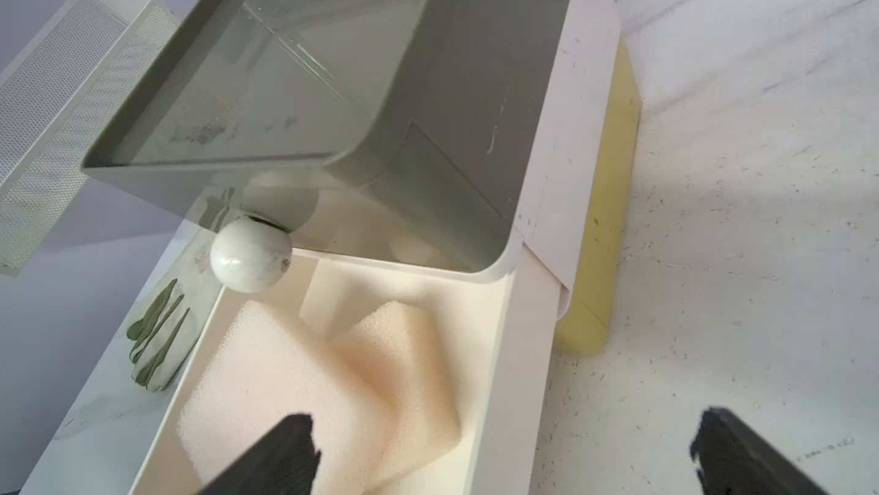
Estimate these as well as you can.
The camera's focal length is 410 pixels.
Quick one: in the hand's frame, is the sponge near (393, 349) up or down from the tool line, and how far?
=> Down 63 mm.
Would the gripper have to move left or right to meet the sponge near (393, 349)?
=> Left.
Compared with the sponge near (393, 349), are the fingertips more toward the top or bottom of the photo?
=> Bottom.
